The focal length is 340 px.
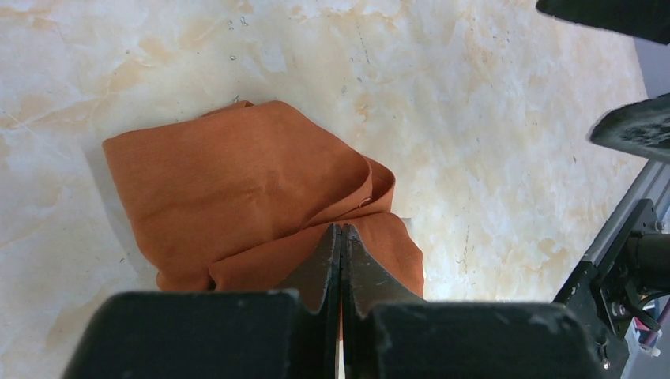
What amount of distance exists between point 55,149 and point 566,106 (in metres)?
0.396

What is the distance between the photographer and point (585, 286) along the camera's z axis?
0.320m

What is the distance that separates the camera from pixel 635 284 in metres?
0.348

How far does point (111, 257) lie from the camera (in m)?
0.119

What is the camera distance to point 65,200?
0.373ft

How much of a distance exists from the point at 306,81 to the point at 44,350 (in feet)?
0.476

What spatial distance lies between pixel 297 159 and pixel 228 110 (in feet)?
0.117

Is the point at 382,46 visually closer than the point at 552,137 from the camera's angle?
Yes

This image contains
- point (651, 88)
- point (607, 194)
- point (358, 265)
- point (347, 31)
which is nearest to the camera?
point (358, 265)

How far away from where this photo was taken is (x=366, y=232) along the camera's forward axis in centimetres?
15.8

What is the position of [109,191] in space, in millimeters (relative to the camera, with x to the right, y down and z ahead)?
(-82, 1, 121)

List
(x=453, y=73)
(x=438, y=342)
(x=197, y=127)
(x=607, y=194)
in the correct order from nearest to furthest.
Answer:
(x=438, y=342) < (x=197, y=127) < (x=453, y=73) < (x=607, y=194)

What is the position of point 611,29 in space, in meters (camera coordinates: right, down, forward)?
(0.099, -0.059, 0.124)

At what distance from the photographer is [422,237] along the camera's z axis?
0.678ft

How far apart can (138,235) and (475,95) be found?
9.14 inches

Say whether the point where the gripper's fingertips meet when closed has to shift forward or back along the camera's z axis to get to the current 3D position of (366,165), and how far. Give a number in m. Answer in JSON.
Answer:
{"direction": "forward", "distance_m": 0.021}

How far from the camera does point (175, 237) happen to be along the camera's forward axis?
12.3 centimetres

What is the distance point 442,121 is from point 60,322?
0.216 meters

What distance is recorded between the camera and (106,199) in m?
0.120

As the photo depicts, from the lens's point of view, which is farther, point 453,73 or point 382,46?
point 453,73

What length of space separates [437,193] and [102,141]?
6.97 inches

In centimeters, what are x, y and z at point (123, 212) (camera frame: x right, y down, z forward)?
(-7.8, 0.8, 12.2)

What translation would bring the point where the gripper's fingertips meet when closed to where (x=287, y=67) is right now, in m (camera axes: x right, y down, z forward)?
(-0.026, -0.079, 0.017)

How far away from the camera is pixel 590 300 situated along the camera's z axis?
0.322 m

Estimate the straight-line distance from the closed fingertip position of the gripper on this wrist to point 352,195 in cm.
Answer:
2.1

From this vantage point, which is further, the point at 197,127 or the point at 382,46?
the point at 382,46

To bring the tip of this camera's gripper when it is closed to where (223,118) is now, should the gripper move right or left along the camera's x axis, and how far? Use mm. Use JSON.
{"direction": "left", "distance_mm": 47}
